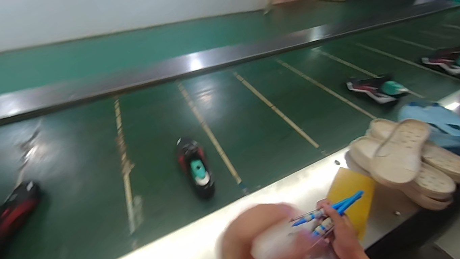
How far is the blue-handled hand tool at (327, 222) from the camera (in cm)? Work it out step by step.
Opposite edges: (291, 226), (362, 195)
Actual size parallel to the image plane ≈ 17.1 cm
Size in the image = √((362 - 291)² + (226 - 195)²) = 77 px
Focal length ≈ 200 px
Depth = focal length × actual size / size in the image = 200 × 17.1 / 77 = 44.4 cm
